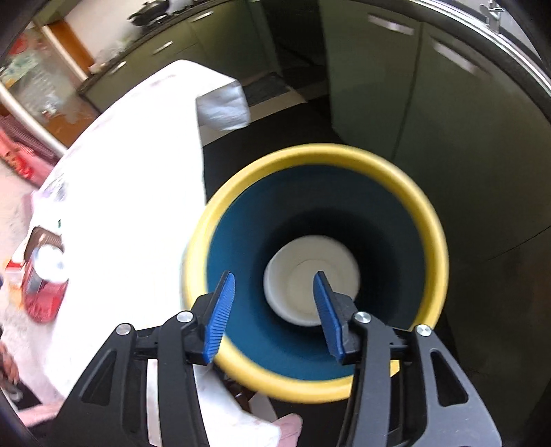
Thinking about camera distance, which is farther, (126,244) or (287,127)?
(287,127)

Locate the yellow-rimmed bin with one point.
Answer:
(389, 172)

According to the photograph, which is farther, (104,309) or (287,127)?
(287,127)

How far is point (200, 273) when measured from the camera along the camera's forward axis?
170 millimetres

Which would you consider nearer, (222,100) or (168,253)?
(168,253)

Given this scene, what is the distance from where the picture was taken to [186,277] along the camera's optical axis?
167 millimetres

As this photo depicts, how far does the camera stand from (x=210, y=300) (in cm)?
8.8

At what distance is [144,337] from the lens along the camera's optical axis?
63mm

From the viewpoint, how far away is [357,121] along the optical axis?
2.203ft

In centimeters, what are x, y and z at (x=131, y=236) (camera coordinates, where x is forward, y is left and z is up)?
(15.1, 12.0, -0.9)

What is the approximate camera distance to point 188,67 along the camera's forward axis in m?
0.262

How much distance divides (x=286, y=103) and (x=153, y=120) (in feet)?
3.739

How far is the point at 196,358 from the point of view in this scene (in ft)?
0.197

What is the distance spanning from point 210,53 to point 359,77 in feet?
3.556

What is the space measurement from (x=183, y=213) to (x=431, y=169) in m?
0.545

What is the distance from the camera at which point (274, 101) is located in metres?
1.179

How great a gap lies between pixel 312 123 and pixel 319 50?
458 mm

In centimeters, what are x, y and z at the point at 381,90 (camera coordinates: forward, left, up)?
(43.6, -29.5, 37.0)

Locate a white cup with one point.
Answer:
(302, 275)
